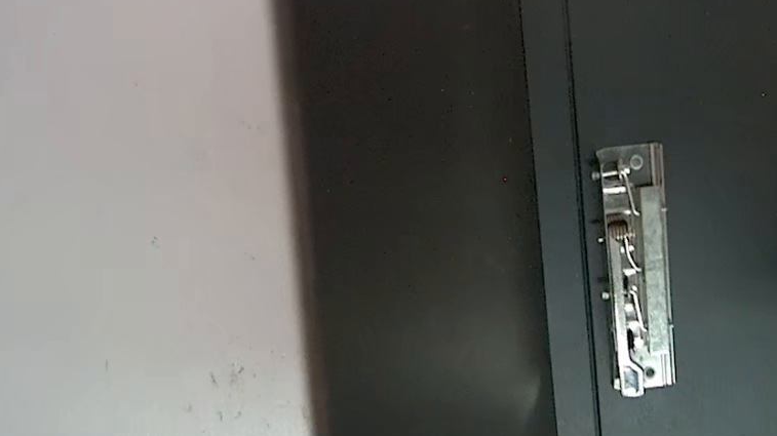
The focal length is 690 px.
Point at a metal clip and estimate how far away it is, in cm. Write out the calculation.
Location: (634, 164)
Edges: (628, 146), (641, 394)
Apparent size = √((641 - 628)² + (394 - 146)²) = 248 px
Real size ≈ 10.2 cm
Distance = focal length · real size / apparent size = 690 · 10.2 / 248 = 28.4 cm
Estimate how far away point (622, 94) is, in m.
0.284
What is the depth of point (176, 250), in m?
0.282
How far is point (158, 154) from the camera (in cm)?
27.7
